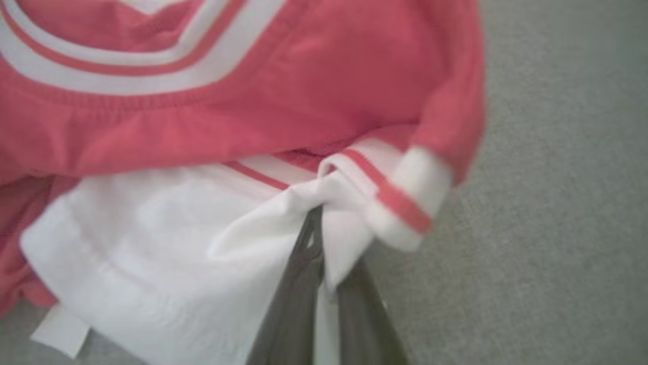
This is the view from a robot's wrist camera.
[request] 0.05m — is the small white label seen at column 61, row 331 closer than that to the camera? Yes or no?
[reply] No
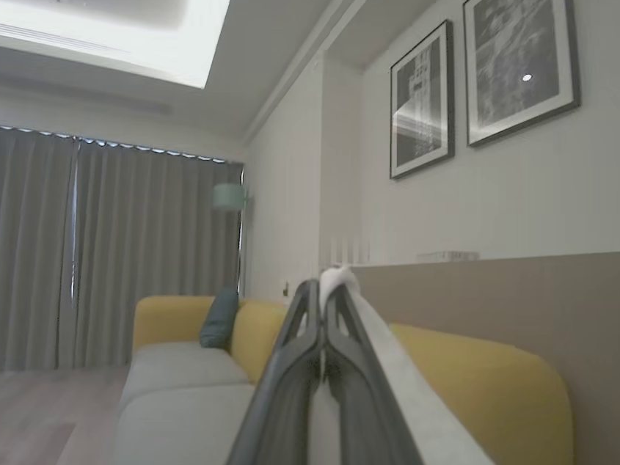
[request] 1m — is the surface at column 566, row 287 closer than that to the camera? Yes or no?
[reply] Yes
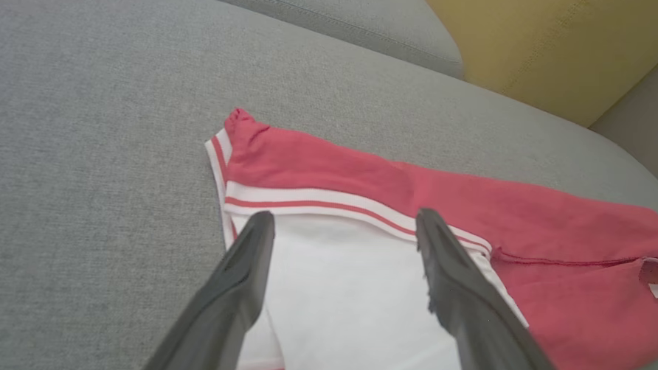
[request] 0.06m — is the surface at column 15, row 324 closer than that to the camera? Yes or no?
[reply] No
